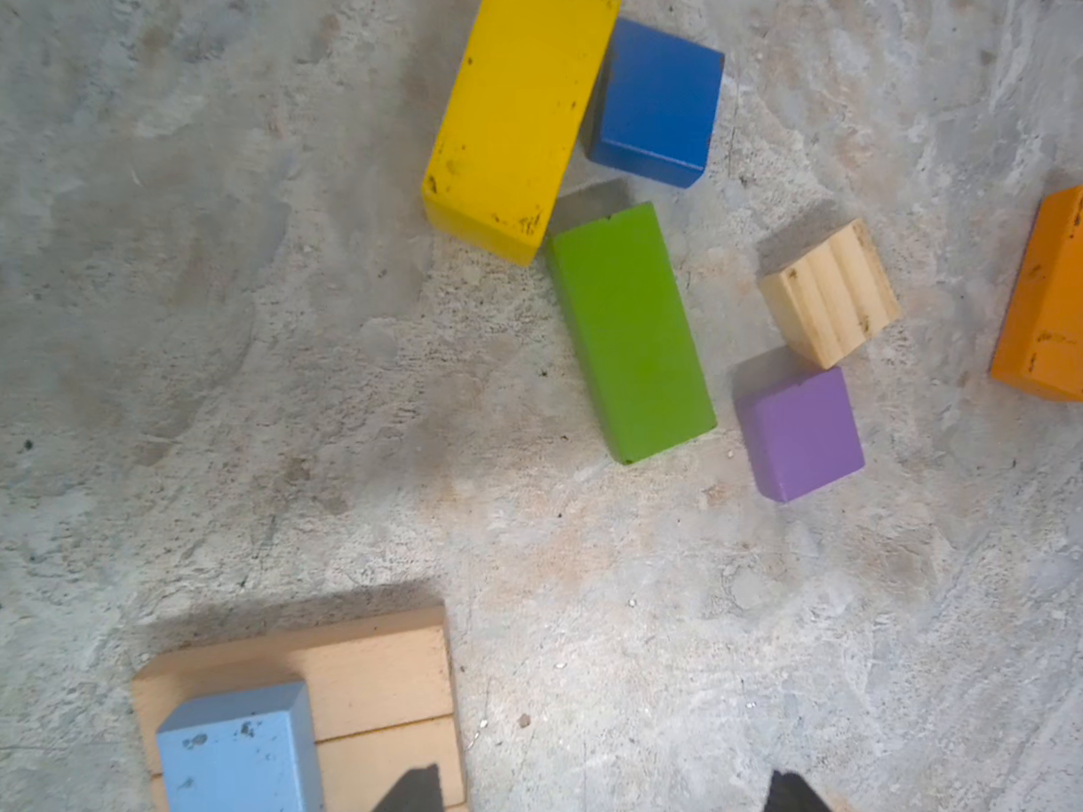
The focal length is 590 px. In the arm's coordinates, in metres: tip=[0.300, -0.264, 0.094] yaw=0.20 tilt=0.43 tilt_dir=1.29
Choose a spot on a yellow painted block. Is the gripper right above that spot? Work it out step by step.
Yellow painted block: pixel (519, 95)
Spot straight below the gripper: (536, 613)
Error right in the picture ~ -0.006 m
Error up in the picture ~ 0.123 m
Picture right, in the arm's axes = (cos(yaw), sin(yaw)) = (cos(0.20), sin(0.20)) = (0.980, 0.199)
Picture up, in the arm's axes = (-sin(yaw), cos(yaw)) = (-0.199, 0.980)
Move = error right * picture right + error up * picture up = -0.006 * (0.980, 0.199) + 0.123 * (-0.199, 0.980) = (-0.030, 0.119) m
Goal = tip + move = (0.300, -0.264) + (-0.030, 0.119) = (0.270, -0.145) m
Distance to move = sqrt((-0.030)**2 + 0.119**2) = 0.123 m
Lined up (within 0.02 m)? 0.123 >= 0.02, so no
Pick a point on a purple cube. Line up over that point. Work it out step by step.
Purple cube: pixel (800, 433)
Spot straight below the gripper: (536, 613)
Error right in the picture ~ 0.075 m
Error up in the picture ~ 0.050 m
Picture right, in the arm's axes = (cos(yaw), sin(yaw)) = (cos(0.20), sin(0.20)) = (0.980, 0.199)
Picture up, in the arm's axes = (-sin(yaw), cos(yaw)) = (-0.199, 0.980)
Move = error right * picture right + error up * picture up = 0.075 * (0.980, 0.199) + 0.050 * (-0.199, 0.980) = (0.064, 0.064) m
Goal = tip + move = (0.300, -0.264) + (0.064, 0.064) = (0.364, -0.200) m
Distance to move = sqrt(0.064**2 + 0.064**2) = 0.091 m
Lined up already (within 0.02 m)? 0.091 >= 0.02, so no
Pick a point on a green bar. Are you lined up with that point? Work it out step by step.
Green bar: pixel (630, 330)
Spot straight below the gripper: (536, 613)
Error right in the picture ~ 0.024 m
Error up in the picture ~ 0.076 m
Picture right, in the arm's axes = (cos(yaw), sin(yaw)) = (cos(0.20), sin(0.20)) = (0.980, 0.199)
Picture up, in the arm's axes = (-sin(yaw), cos(yaw)) = (-0.199, 0.980)
Move = error right * picture right + error up * picture up = 0.024 * (0.980, 0.199) + 0.076 * (-0.199, 0.980) = (0.008, 0.079) m
Goal = tip + move = (0.300, -0.264) + (0.008, 0.079) = (0.308, -0.185) m
Distance to move = sqrt(0.008**2 + 0.079**2) = 0.079 m
Lined up (within 0.02 m)? 0.079 >= 0.02, so no
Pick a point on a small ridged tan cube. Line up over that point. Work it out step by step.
Small ridged tan cube: pixel (827, 295)
Spot straight below the gripper: (536, 613)
Error right in the picture ~ 0.083 m
Error up in the picture ~ 0.086 m
Picture right, in the arm's axes = (cos(yaw), sin(yaw)) = (cos(0.20), sin(0.20)) = (0.980, 0.199)
Picture up, in the arm's axes = (-sin(yaw), cos(yaw)) = (-0.199, 0.980)
Move = error right * picture right + error up * picture up = 0.083 * (0.980, 0.199) + 0.086 * (-0.199, 0.980) = (0.064, 0.101) m
Goal = tip + move = (0.300, -0.264) + (0.064, 0.101) = (0.364, -0.163) m
Distance to move = sqrt(0.064**2 + 0.101**2) = 0.120 m
Lined up already (within 0.02 m)? 0.120 >= 0.02, so no
